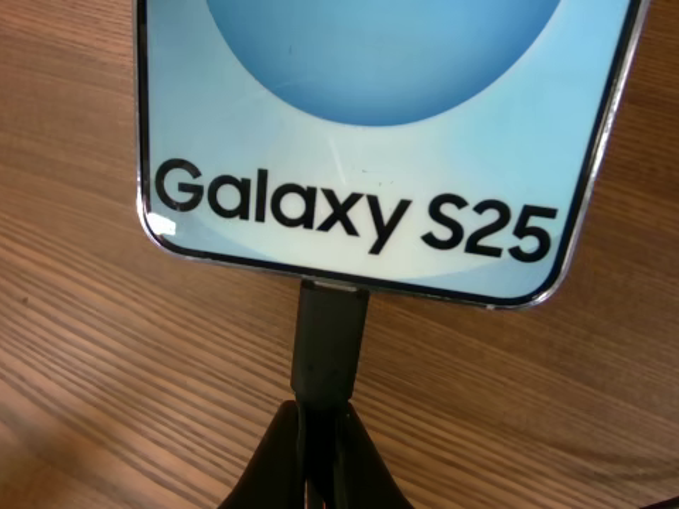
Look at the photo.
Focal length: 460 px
1. How far is the spot at (401,50) from me, looking through this camera (centimeters)?
The spot at (401,50) sits about 6.4 cm away.
2. Between the spot at (485,211) and the spot at (84,265), which is further from where the shot was taken?
The spot at (84,265) is the farther one.
3. Any idea how far the spot at (365,368) is from the spot at (84,265) (centimeters)?
Around 19.2 cm, point to point.
